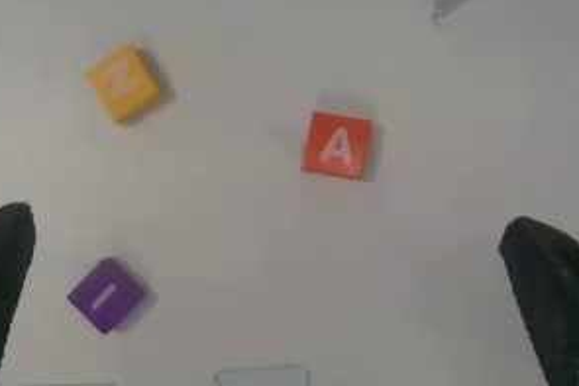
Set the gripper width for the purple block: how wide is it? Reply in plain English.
Approximately 3.2 cm.
